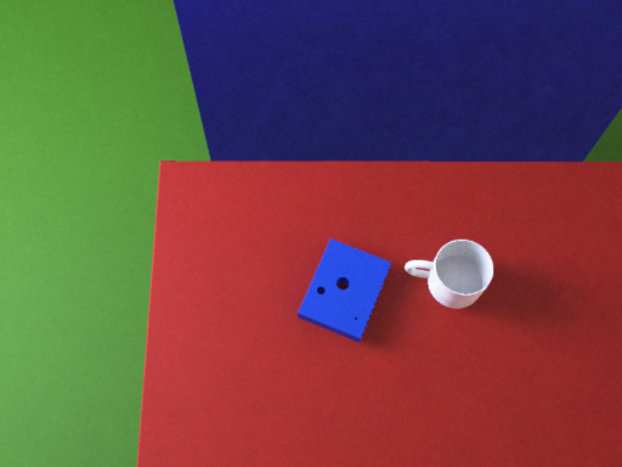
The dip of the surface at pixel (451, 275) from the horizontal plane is 0°.
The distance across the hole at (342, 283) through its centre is 0.018 meters.
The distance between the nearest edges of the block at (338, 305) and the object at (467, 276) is 0.021 meters.
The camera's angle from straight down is 22°.
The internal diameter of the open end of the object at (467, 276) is 0.073 meters.
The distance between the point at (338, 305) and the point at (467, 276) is 0.183 meters.
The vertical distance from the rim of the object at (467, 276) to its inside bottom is 0.057 meters.
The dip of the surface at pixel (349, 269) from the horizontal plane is 0°.
